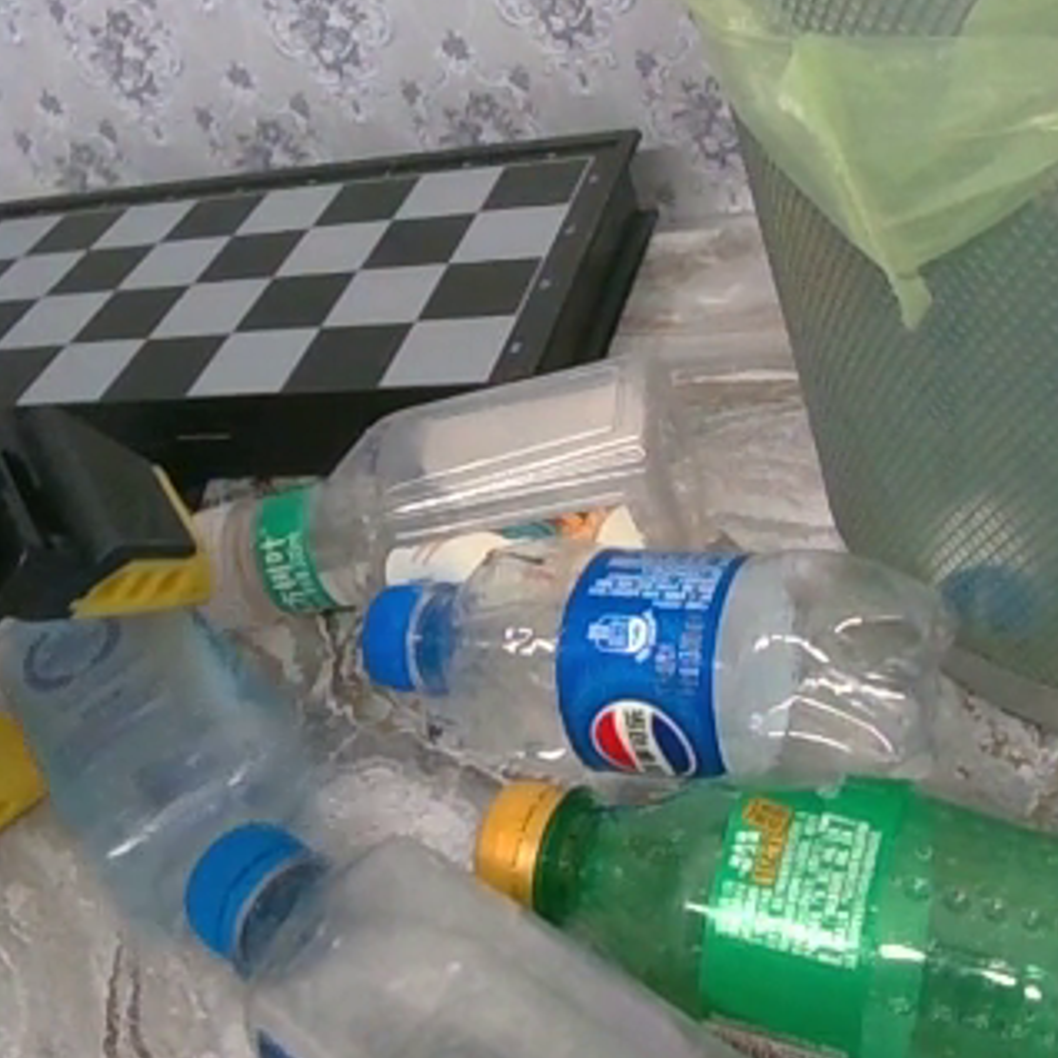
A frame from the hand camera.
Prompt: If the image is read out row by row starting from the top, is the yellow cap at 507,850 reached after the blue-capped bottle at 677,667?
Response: yes

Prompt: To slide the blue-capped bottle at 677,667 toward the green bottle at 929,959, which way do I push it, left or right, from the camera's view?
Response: right

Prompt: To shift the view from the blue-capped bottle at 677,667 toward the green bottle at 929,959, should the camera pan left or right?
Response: right

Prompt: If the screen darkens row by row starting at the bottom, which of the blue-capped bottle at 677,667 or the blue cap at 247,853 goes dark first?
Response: the blue cap

